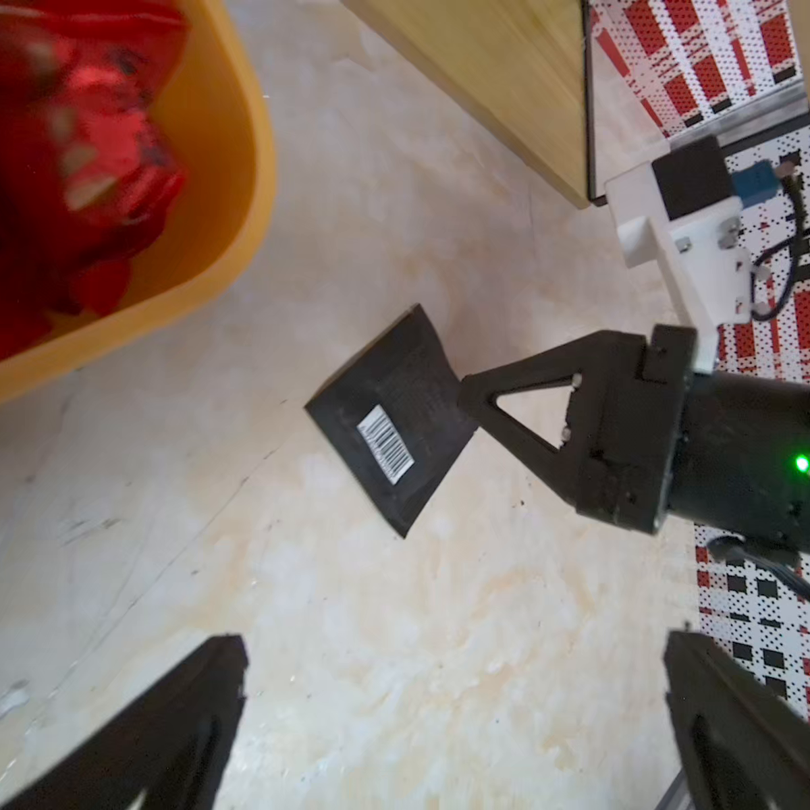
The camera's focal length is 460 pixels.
Left or right of the gripper: the shallow yellow plastic tub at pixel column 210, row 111?
a: right
b: left
-> b
How should I move, left or right, to get my gripper in line with the black barcode-labelled sachet?
a: left
b: right
-> a
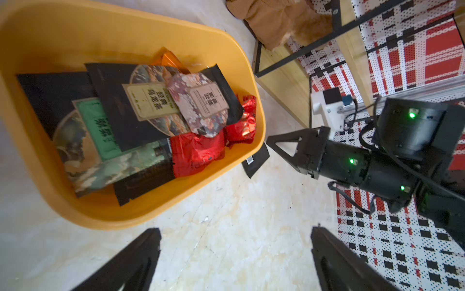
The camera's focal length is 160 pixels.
Left or right of the gripper: the red bag at pixel column 196, row 149?
a: right
b: left
-> b
How should I move, left or right, to get my gripper in line with the shallow yellow plastic tub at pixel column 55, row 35?
a: right
b: left
-> b
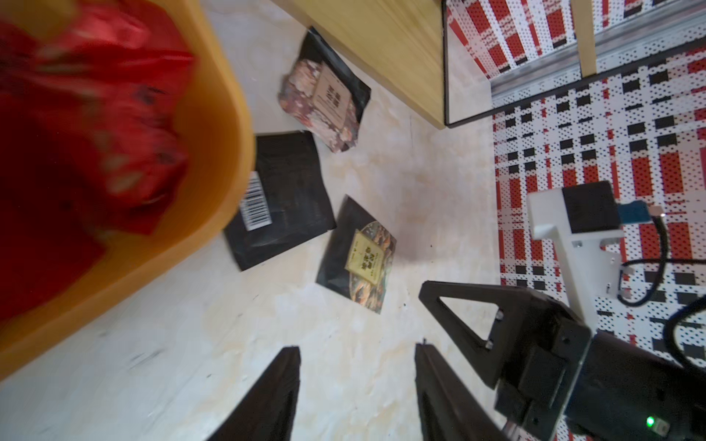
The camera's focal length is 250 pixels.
Left or right of the gripper: the black barcode-labelled sachet?
a: right
b: left
-> b
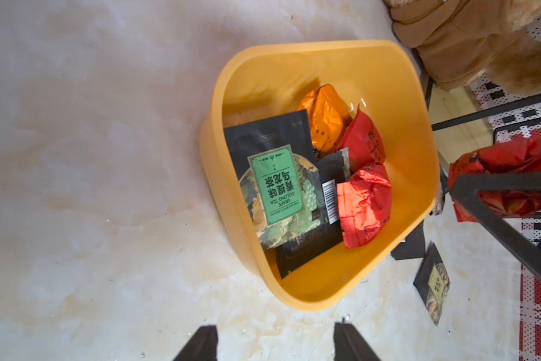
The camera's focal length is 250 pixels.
Left or right of the gripper: the red bag at pixel column 364, row 193?
a: right
b: left
-> a
